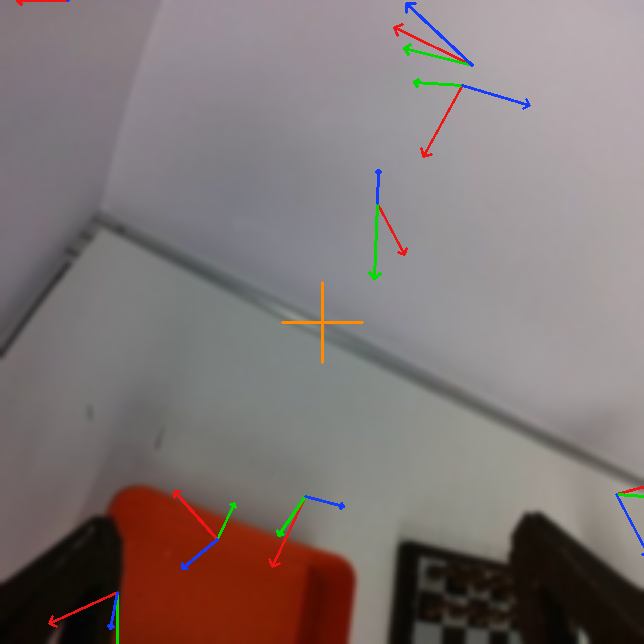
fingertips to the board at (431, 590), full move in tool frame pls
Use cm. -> 10.5 cm right, 29.9 cm down, 15.7 cm forward
